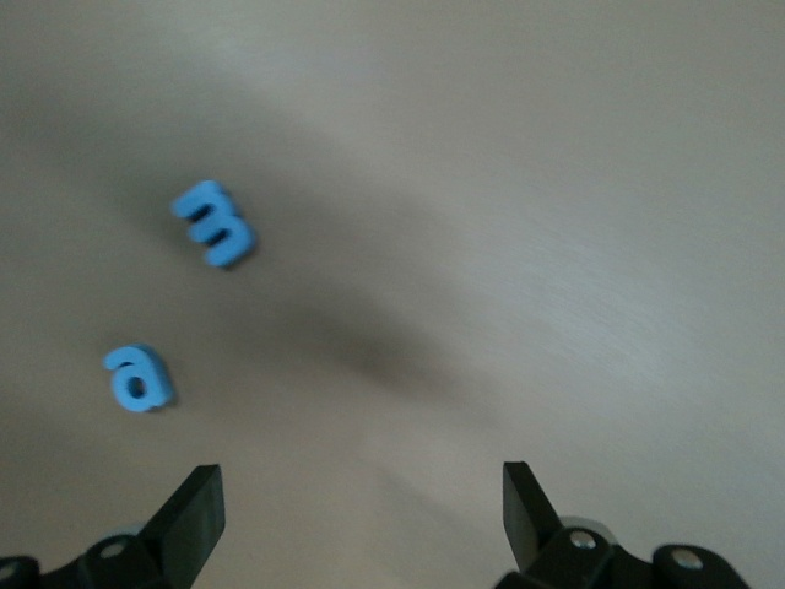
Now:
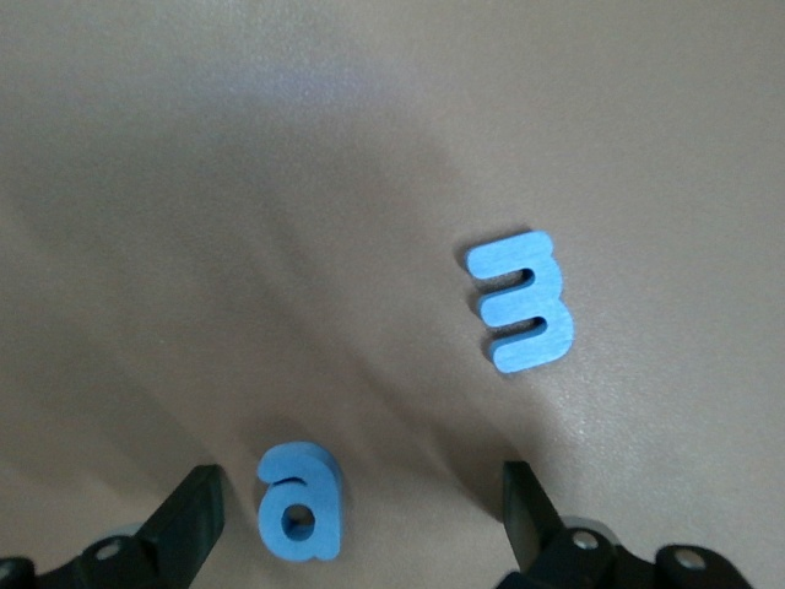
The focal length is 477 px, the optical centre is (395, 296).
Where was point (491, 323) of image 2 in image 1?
[198, 240]
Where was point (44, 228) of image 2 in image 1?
out of view
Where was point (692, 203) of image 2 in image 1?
[297, 134]
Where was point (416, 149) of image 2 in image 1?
[133, 157]
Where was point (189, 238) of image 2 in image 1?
[31, 247]
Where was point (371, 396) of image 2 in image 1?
[158, 306]
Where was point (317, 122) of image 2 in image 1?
[76, 160]
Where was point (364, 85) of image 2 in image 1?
[93, 131]
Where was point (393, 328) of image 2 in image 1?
[156, 262]
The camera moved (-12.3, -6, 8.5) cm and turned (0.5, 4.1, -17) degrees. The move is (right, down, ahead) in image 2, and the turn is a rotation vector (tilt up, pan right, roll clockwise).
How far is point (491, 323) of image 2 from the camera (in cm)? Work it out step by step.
Same point in image 1: (198, 240)
Lens distortion: small
With the camera's turn undone = (198, 240) rotated by (-0.5, -4.1, 17) degrees = (183, 181)
Shift in x = 183 - 491 = -308 px
Pixels from centre = 183 - 395 = -212 px
Depth = (focal length * move right - pixels from centre * move ahead) / shift = (477 * (-12.3) - (-212) * 8.5) / (-308) = (-5867.1 - (-1802)) / (-308) = -4065.1 / (-308) = 13.2 cm
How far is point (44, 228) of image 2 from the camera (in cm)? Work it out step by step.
Same point in image 1: out of view, so can't triangulate
Depth: about 13.6 cm
